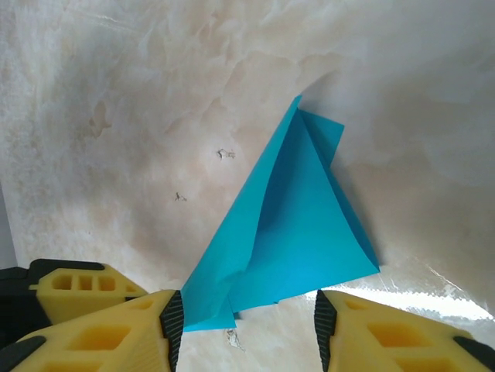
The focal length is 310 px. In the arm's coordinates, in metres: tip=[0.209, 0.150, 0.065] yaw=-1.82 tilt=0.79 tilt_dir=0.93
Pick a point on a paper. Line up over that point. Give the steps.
Paper: at (289, 239)
Where the gripper would land: (333, 254)
Error right in the image ≈ -0.022 m
Error up in the image ≈ 0.003 m
Image right, in the arm's axes = (cos(yaw), sin(yaw)) = (cos(-1.82), sin(-1.82)) = (-0.247, -0.969)
Image up, in the arm's axes = (-sin(yaw), cos(yaw)) = (0.969, -0.247)
Move = error right × image right + error up × image up = -0.022 × (-0.247, -0.969) + 0.003 × (0.969, -0.247) = (0.008, 0.021) m
Target = tip + move = (0.209, 0.150) + (0.008, 0.021) = (0.217, 0.171) m
Length of the move = √(0.008² + 0.021²) = 0.022 m
Lined up to begin with (within 0.02 m)? 0.022 ≥ 0.02, so no
